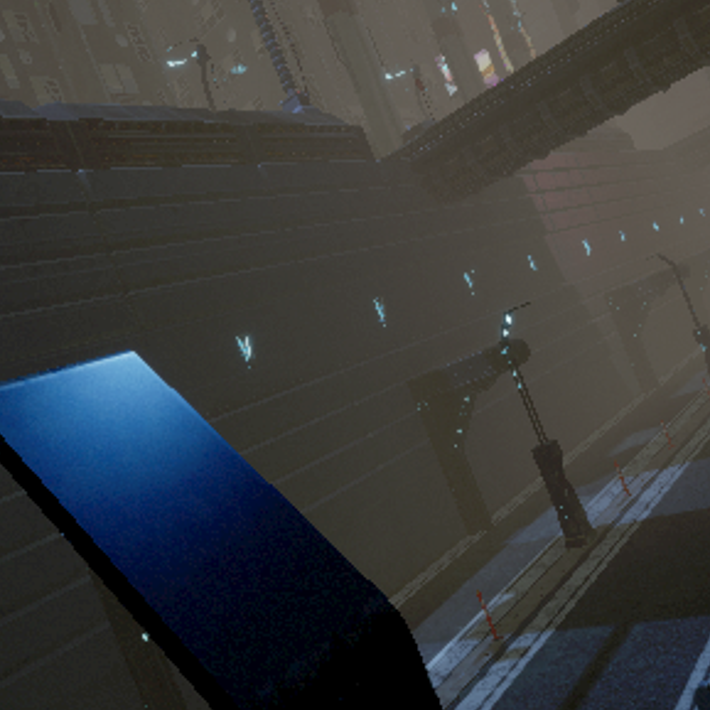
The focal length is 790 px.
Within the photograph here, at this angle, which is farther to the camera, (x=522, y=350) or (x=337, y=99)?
(x=337, y=99)

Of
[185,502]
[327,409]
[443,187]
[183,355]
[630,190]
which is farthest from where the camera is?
[630,190]

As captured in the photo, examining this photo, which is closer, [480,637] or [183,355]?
[480,637]

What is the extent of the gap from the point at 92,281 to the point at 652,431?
2048 centimetres

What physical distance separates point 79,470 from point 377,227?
2430 centimetres

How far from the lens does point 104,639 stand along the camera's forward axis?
1339cm

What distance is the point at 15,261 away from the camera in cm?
1500

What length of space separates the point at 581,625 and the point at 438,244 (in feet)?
53.4

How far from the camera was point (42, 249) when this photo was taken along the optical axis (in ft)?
50.3

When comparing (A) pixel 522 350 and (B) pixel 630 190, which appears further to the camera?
(B) pixel 630 190

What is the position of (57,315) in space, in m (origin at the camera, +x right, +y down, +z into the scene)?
(-5.87, -0.73, 15.06)

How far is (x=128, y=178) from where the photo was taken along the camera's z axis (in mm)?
17782

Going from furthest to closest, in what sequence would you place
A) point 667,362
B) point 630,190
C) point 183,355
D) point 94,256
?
1. point 630,190
2. point 667,362
3. point 183,355
4. point 94,256

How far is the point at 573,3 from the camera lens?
6447 cm

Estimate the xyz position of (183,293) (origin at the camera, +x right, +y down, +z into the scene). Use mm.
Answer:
(-3985, -1329, 17842)

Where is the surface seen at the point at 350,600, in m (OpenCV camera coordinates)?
(-0.01, 0.39, 1.19)

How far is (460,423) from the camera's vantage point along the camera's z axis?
23.0 meters

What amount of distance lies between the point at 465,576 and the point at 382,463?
3952 mm

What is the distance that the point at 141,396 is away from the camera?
136cm

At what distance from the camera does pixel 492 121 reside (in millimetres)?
26190

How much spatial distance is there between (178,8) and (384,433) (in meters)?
32.8

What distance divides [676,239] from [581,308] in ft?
62.8

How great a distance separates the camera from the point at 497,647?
1414 cm
